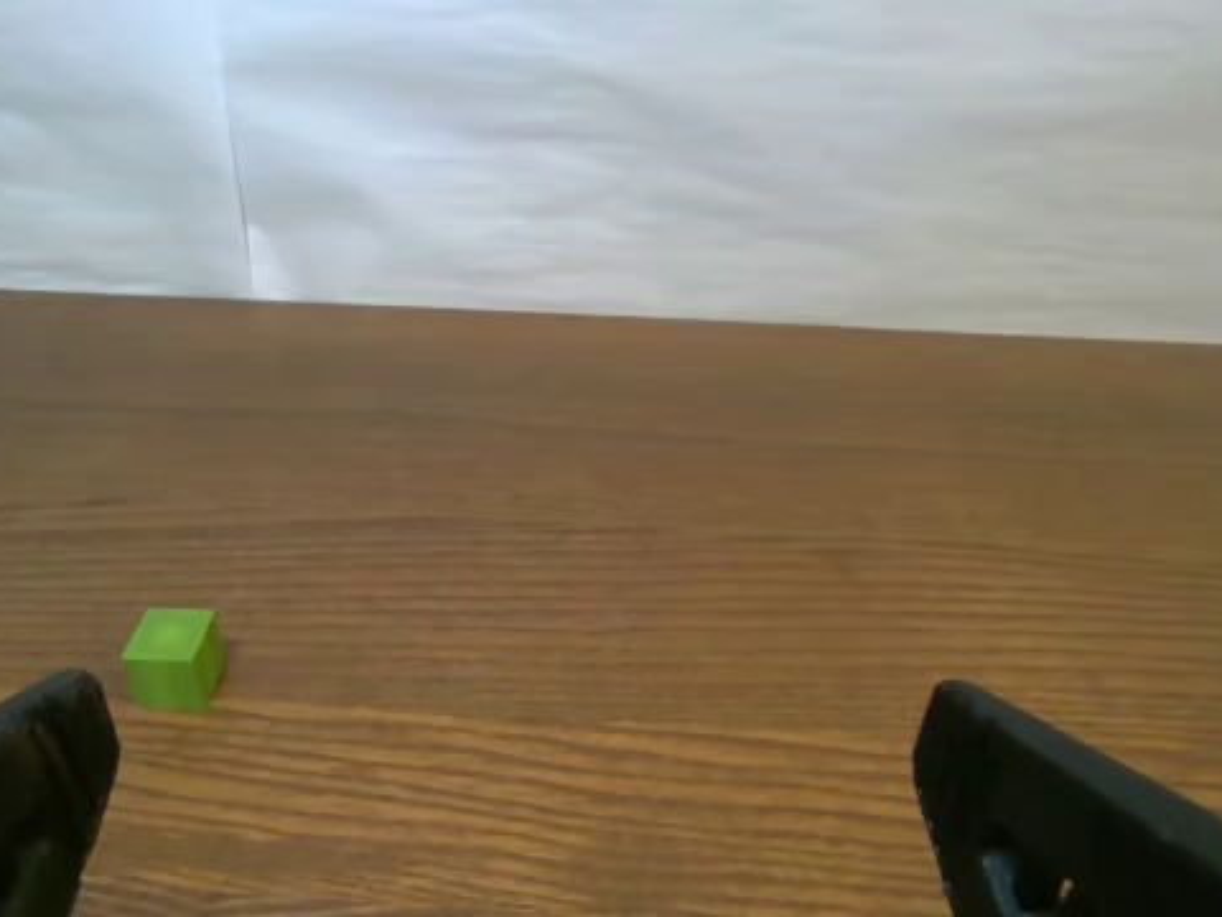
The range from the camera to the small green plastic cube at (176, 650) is 300 mm.
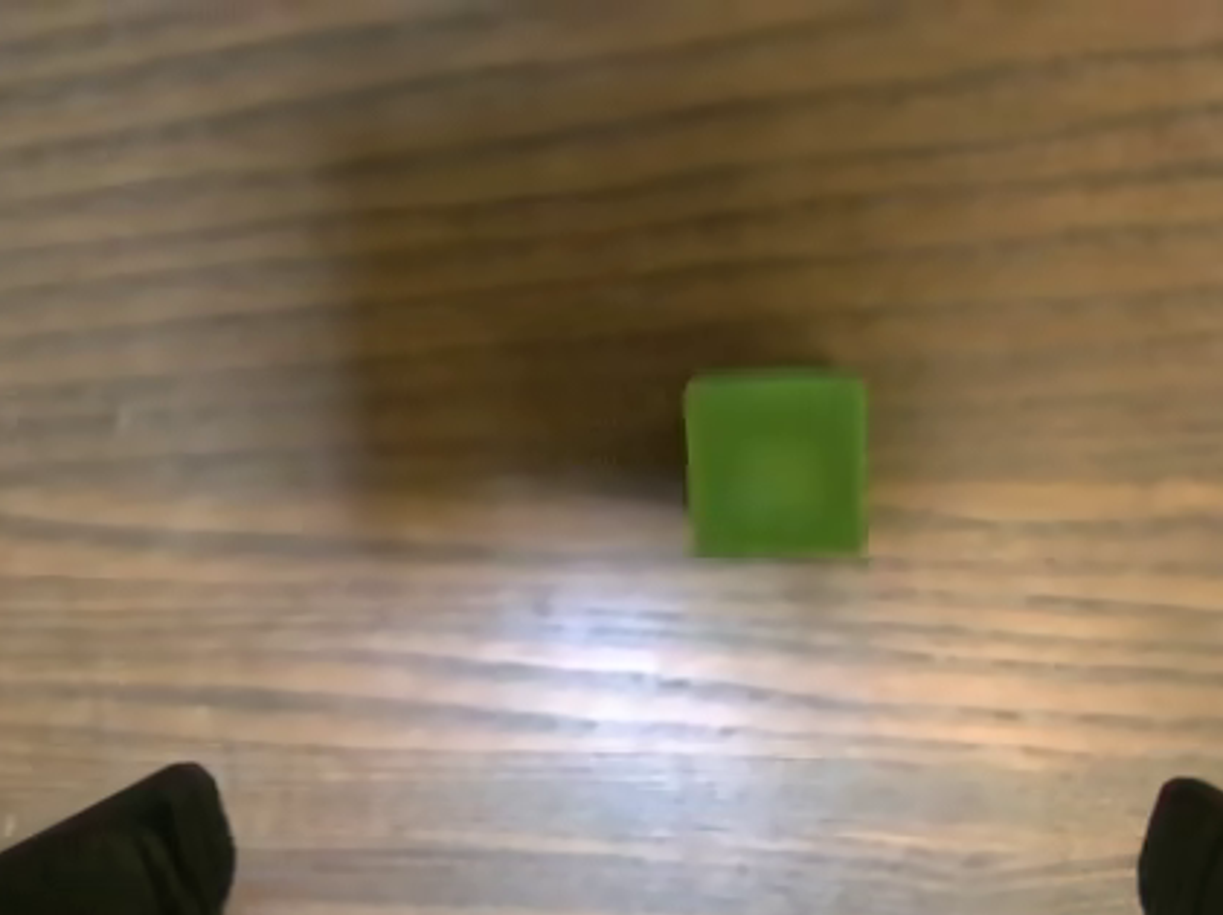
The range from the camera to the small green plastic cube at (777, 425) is 140 mm.
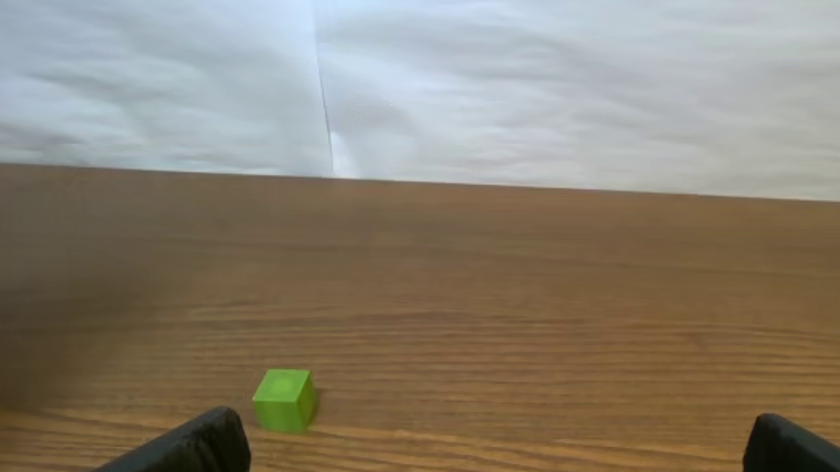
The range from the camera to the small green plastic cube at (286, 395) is 300 mm.
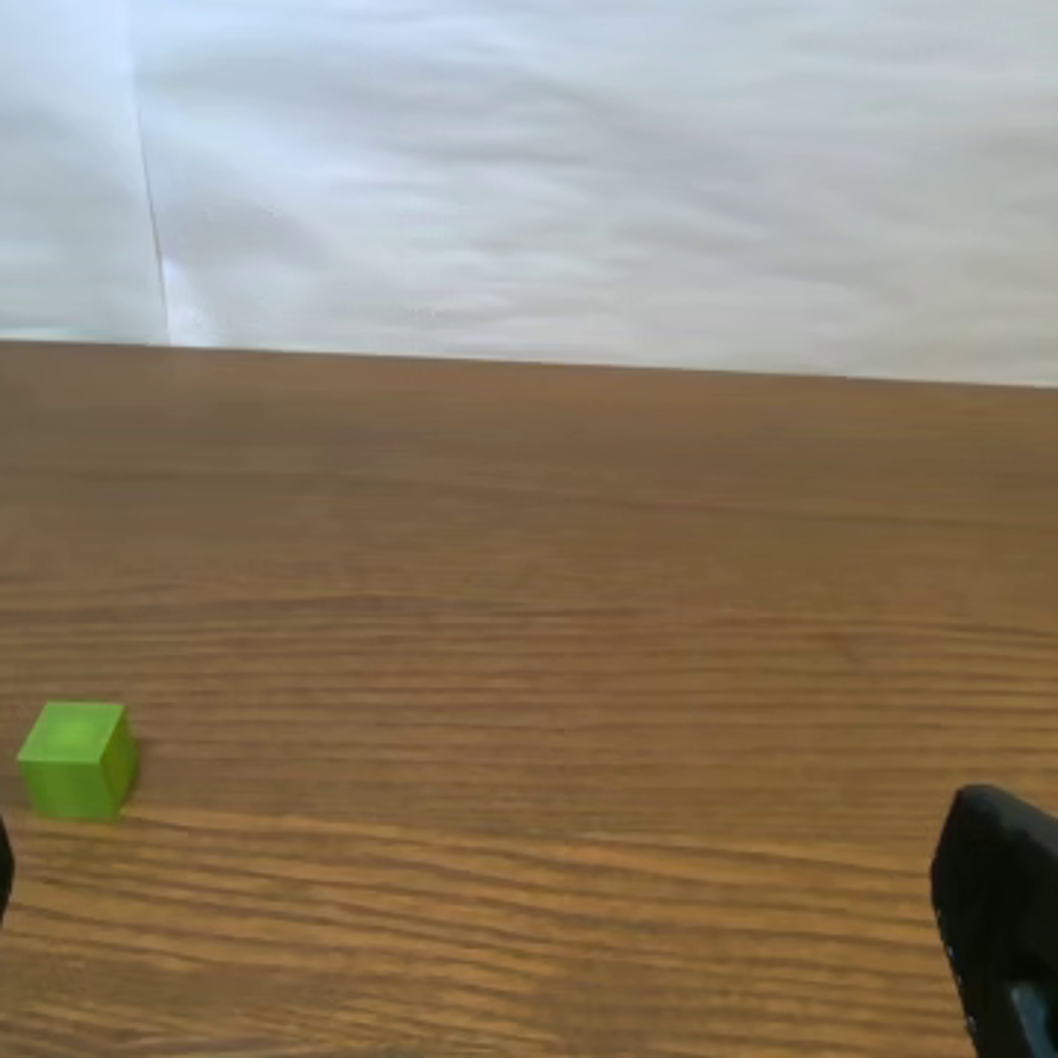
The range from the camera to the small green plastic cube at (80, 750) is 300 mm.
